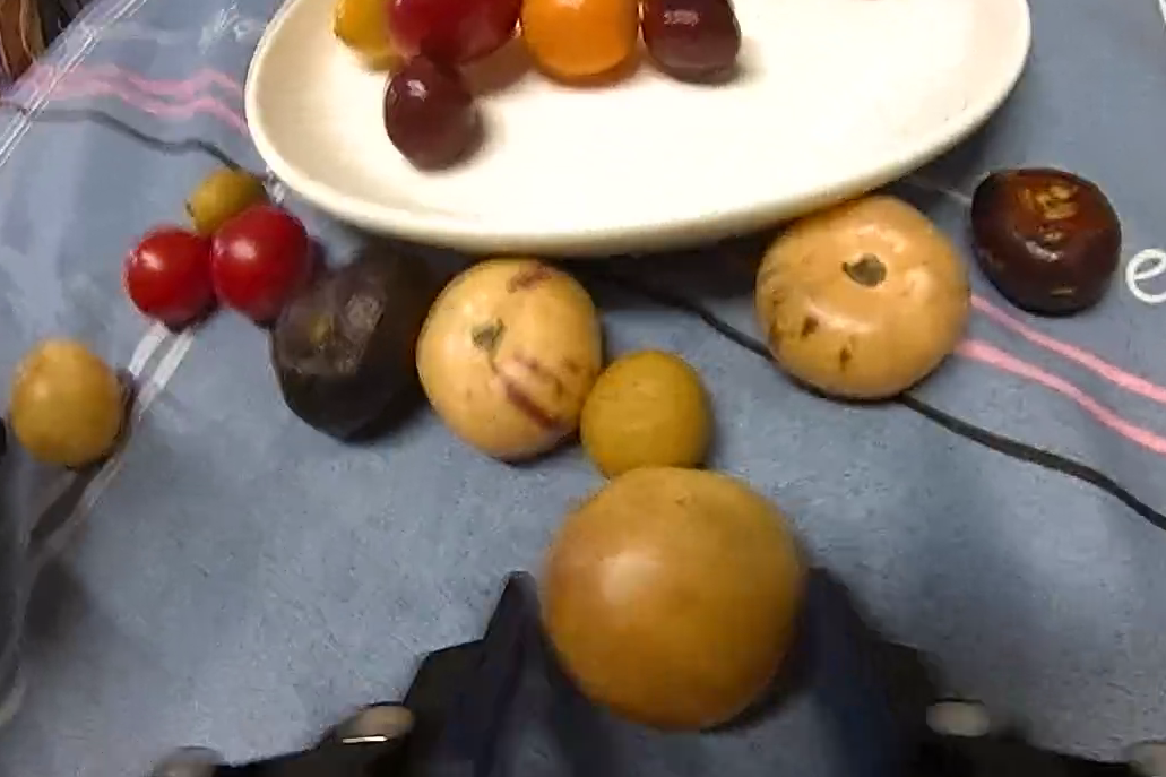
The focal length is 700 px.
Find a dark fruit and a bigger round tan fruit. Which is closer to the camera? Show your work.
Dark fruit: pixel (1043, 227), depth ≈ 14.7 cm
Bigger round tan fruit: pixel (672, 585), depth ≈ 10.1 cm
Compare the depths: 10.1 < 14.7
Answer: bigger round tan fruit
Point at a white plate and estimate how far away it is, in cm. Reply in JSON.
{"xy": [848, 89], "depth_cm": 18.4}
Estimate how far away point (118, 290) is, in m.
0.188
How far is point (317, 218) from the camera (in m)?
0.190
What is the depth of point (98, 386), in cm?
14.9
